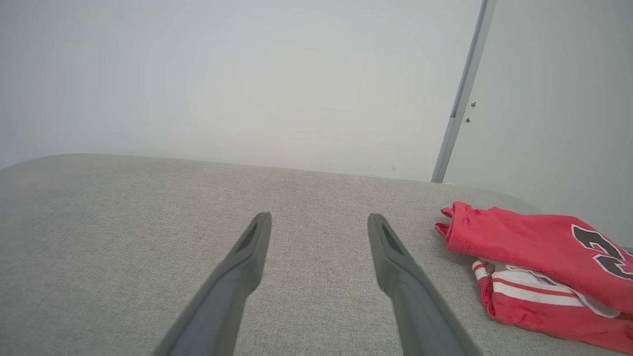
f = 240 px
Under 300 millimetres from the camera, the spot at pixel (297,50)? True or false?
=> false
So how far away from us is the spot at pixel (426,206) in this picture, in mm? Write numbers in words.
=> three hundred sixty-three millimetres
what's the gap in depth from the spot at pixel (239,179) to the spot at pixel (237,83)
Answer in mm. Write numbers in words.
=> one hundred sixty millimetres
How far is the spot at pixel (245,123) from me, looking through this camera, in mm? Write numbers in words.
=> six hundred eleven millimetres
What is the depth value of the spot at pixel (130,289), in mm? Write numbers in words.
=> two hundred twenty-two millimetres
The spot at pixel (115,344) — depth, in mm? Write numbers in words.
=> one hundred eighty-three millimetres
